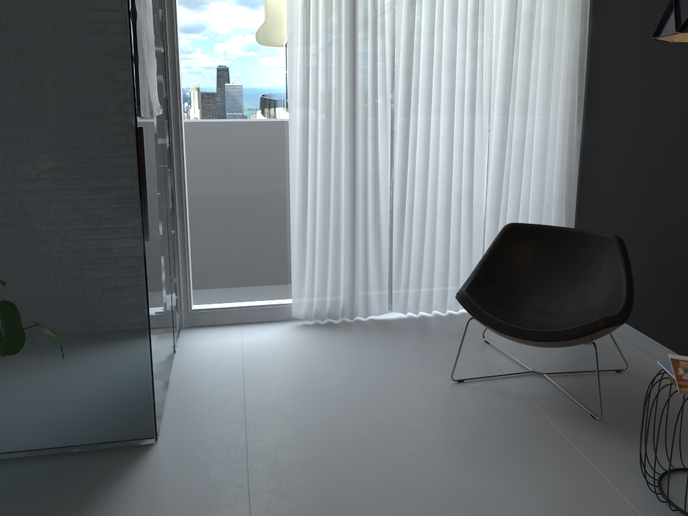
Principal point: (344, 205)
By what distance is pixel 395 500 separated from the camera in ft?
6.79

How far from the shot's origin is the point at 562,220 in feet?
12.4

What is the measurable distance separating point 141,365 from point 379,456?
1002 mm

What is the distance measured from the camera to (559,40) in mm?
3600

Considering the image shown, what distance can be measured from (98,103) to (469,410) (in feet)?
6.57

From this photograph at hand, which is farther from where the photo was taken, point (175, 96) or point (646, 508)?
point (175, 96)

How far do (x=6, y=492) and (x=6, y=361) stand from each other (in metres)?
0.46

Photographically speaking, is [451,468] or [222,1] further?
[222,1]

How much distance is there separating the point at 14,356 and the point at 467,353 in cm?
216

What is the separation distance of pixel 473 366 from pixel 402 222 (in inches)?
37.5

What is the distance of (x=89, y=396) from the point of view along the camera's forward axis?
2326 millimetres

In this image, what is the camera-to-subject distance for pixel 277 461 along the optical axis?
2290 millimetres

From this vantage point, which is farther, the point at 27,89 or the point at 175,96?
the point at 175,96

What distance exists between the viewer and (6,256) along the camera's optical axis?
7.12 feet

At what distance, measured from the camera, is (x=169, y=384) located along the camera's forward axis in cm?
288

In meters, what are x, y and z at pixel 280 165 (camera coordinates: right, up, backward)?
(-0.38, 0.24, -3.55)

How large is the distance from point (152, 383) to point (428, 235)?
1924mm

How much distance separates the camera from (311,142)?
346 centimetres

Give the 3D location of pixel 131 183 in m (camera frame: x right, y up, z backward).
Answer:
(-0.79, 0.08, -2.20)

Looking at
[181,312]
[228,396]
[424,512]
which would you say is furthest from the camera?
[181,312]

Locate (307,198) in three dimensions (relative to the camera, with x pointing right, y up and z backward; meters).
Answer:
(-0.21, 0.04, -3.47)

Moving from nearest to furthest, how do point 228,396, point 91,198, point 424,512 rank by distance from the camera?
point 424,512 → point 91,198 → point 228,396

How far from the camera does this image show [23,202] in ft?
7.04
